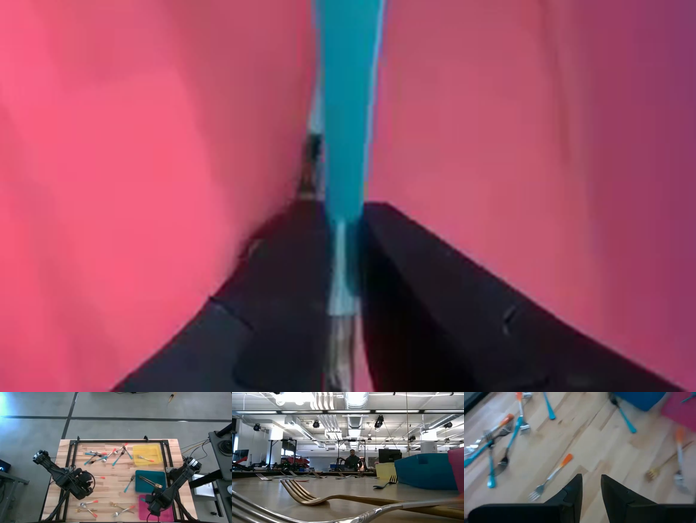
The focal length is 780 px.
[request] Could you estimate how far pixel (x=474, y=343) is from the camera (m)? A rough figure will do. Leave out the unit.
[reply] 0.07
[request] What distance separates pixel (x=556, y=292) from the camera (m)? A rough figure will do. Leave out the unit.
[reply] 0.20
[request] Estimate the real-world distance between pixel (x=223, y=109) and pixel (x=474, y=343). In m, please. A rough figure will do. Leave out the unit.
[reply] 0.12
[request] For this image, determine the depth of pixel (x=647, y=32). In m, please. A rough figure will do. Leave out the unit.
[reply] 0.17
